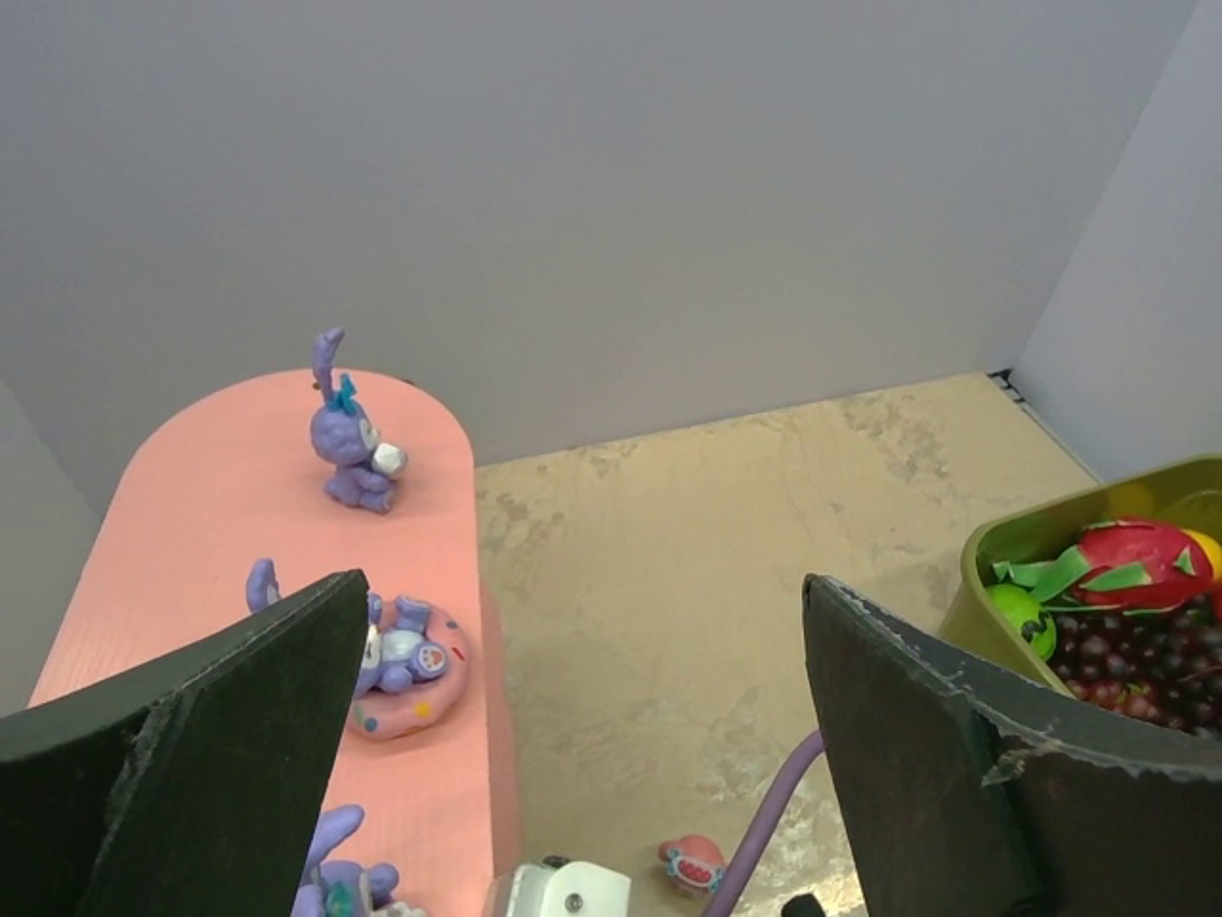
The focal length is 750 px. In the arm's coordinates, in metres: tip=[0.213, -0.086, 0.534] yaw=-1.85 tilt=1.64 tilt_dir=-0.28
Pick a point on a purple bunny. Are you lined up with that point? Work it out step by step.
Purple bunny: pixel (346, 440)
Going straight down, the gripper lands: below the picture
Gap right in the picture: about -0.117 m
Gap up in the picture: about 0.170 m
Picture right, in the arm's axes = (cos(yaw), sin(yaw)) = (cos(-1.85), sin(-1.85)) = (-0.276, -0.961)
Picture up, in the arm's axes = (-sin(yaw), cos(yaw)) = (0.961, -0.276)
Move = gap right * picture right + gap up * picture up = -0.117 * (-0.276, -0.961) + 0.170 * (0.961, -0.276) = (0.196, 0.066) m
New position = tip + move = (0.213, -0.086) + (0.196, 0.066) = (0.409, -0.020) m
Distance to move = sqrt(0.196^2 + 0.066^2) = 0.207 m
Lined up (within 0.02 m)? 0.207 >= 0.02, so no
